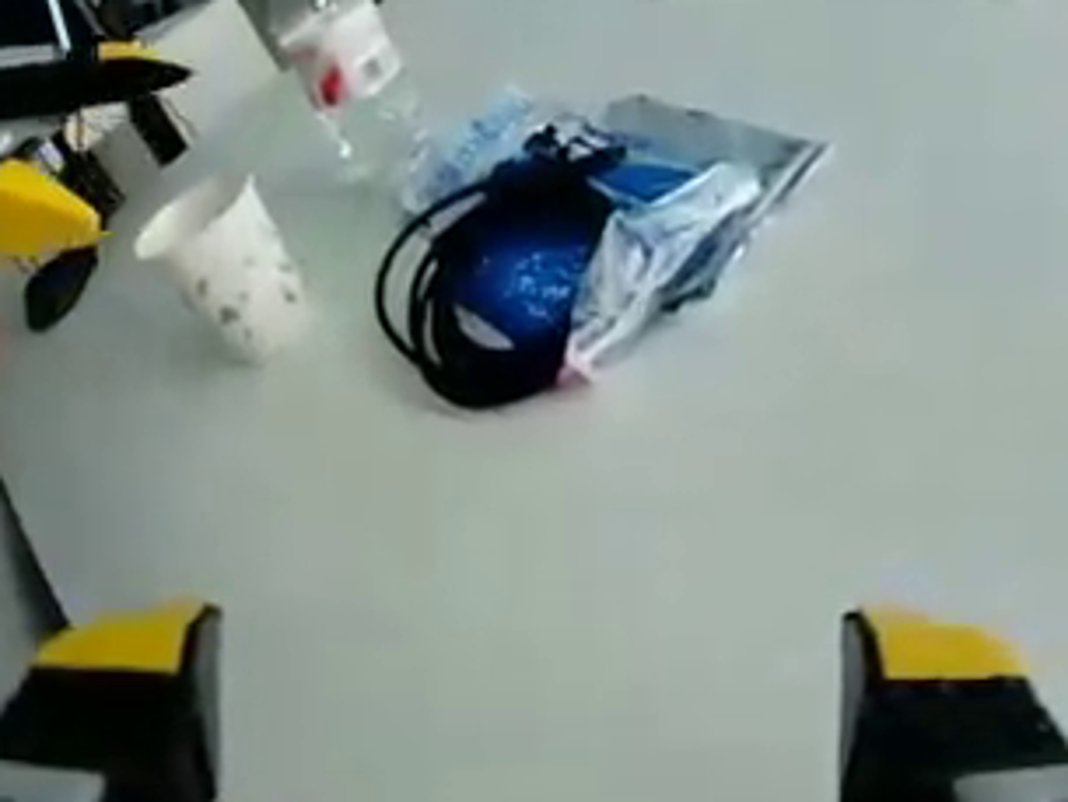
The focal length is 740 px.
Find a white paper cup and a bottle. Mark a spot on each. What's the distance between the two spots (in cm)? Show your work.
White paper cup: at (211, 236), depth: about 31.7 cm
Bottle: at (327, 26), depth: about 38.7 cm
Difference in the image plane: about 13.0 cm
Depth difference = 38.7 - 31.7 = 7.0 cm
Distance = sqrt(difference in the image plane^2 + depth difference^2) = sqrt(13.0^2 + 7.0^2) = 14.8 cm
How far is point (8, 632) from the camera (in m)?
0.28
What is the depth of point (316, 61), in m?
0.40
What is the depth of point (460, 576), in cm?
22.5
